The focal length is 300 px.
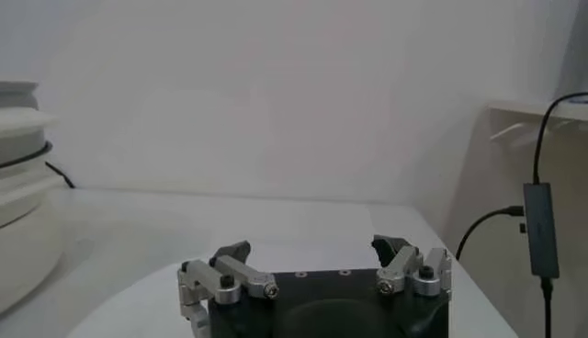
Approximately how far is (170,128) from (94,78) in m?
0.169

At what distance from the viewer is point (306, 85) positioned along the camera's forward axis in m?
0.564

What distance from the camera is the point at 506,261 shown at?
595 mm

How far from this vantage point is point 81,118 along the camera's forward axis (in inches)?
23.85

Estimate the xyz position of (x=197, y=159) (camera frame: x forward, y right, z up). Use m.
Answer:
(0.621, -0.202, 0.032)

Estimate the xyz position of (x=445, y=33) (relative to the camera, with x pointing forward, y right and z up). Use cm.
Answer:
(52.4, 25.9, 24.7)

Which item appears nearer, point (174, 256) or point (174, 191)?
point (174, 256)

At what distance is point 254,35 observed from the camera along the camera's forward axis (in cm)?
54.0

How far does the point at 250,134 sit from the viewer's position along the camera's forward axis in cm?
59.9

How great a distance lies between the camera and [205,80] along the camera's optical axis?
1.870 ft

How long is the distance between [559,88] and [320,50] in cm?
43.8

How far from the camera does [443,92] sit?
1.823 feet

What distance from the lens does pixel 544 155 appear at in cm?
48.7

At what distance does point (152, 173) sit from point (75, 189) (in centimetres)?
17.5

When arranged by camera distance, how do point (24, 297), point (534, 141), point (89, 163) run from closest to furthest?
point (24, 297) < point (534, 141) < point (89, 163)

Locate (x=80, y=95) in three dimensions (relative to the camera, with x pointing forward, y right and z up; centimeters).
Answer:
(59.1, -42.7, 15.7)

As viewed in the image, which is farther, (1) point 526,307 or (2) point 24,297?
(1) point 526,307

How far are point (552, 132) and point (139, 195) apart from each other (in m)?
0.756

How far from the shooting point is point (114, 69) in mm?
573

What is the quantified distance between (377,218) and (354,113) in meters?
0.201

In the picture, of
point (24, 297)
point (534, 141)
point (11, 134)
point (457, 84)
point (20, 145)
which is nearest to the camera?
point (11, 134)

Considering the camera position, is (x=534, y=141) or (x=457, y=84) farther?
(x=457, y=84)

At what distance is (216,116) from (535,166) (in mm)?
520
